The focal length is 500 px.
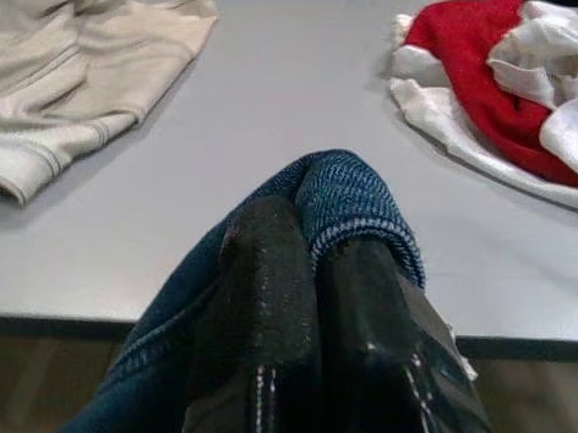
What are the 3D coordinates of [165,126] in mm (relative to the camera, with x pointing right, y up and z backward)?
(-93, 67, -368)

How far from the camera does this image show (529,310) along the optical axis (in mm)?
254

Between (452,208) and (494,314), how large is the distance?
8.7 cm

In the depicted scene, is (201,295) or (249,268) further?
(201,295)

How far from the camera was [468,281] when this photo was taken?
0.27 m

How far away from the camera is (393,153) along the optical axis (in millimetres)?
368

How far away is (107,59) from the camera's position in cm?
42.8

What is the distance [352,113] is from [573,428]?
32.93 inches

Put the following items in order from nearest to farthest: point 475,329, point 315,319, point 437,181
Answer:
point 315,319 < point 475,329 < point 437,181

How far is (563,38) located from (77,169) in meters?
0.36

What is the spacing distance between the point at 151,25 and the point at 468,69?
0.34 metres

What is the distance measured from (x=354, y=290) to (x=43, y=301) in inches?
8.31

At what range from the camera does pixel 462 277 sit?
0.27 meters

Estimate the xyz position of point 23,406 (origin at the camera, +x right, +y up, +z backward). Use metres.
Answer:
(-0.468, -0.336, -0.867)

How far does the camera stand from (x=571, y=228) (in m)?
0.31

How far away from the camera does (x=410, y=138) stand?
0.39 meters

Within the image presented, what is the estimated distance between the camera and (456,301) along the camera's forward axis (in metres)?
0.25

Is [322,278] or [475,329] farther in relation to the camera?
[475,329]

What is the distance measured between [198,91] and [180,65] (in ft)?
0.11

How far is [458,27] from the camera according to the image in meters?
0.49

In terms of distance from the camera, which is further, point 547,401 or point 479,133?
point 547,401

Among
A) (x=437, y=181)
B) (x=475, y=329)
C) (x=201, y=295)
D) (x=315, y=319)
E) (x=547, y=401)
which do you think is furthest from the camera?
(x=547, y=401)

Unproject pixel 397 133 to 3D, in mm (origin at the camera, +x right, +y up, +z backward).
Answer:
(85, 65, -395)
